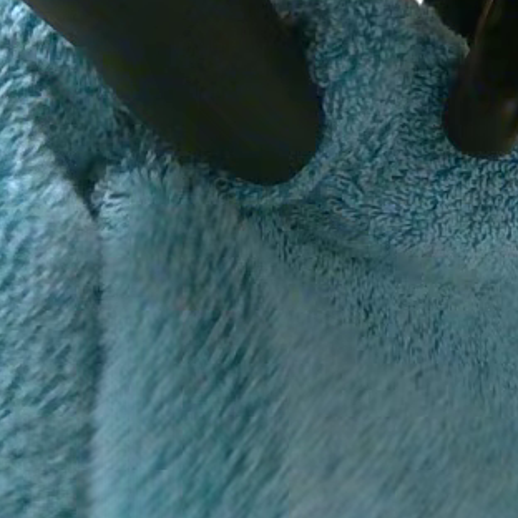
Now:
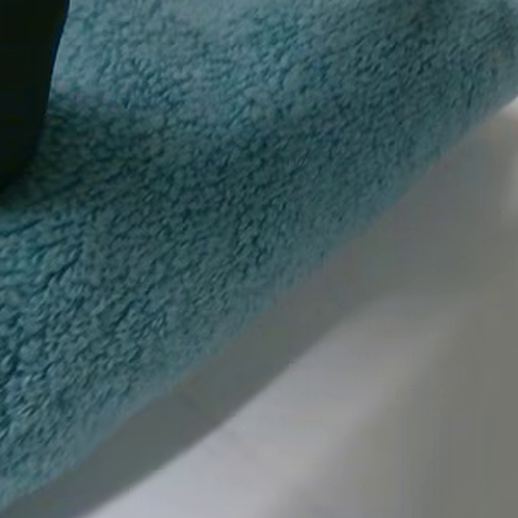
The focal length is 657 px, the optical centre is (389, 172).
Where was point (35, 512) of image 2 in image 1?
out of view
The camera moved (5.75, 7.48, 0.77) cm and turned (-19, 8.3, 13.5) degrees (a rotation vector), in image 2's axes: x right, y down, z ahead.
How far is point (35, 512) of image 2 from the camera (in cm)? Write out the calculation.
Match in image 1: out of view, so can't triangulate
Estimated depth ≈ 13.4 cm
